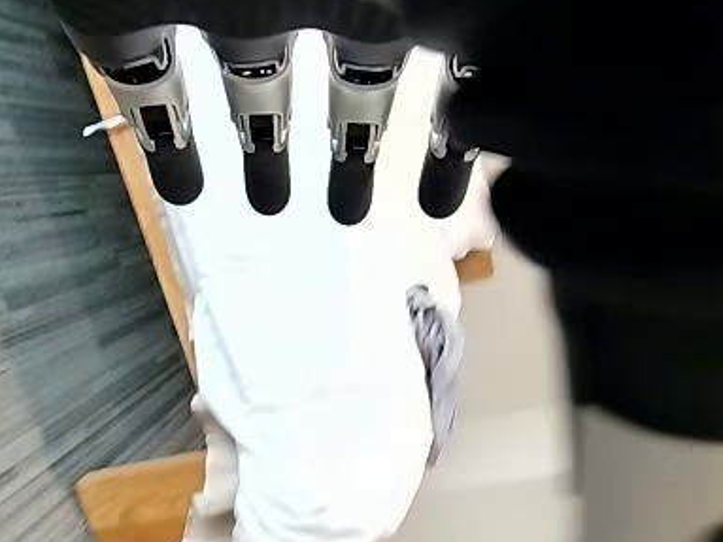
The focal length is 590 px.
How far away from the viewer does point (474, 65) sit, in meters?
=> 0.064 meters
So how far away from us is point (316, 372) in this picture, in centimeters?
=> 75.3 centimeters
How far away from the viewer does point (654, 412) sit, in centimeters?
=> 11.0 centimeters
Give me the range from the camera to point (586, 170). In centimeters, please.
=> 6.4 centimeters
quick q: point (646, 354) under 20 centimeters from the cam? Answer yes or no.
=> Yes
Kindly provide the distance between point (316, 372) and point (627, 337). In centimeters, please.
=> 67.8 centimeters
